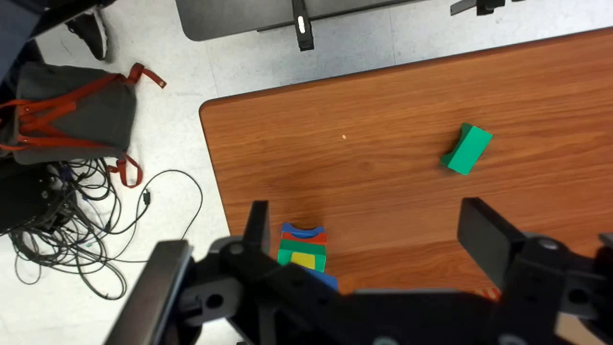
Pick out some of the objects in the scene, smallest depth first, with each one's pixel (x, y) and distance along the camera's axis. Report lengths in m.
green block: [473, 140]; 0.444 m
green block: [287, 247]; 0.447 m
red block: [321, 239]; 0.482 m
blue block: [287, 227]; 0.518 m
gray backpack: [62, 113]; 1.036 m
black shoe: [90, 28]; 1.113 m
black cable: [68, 237]; 1.437 m

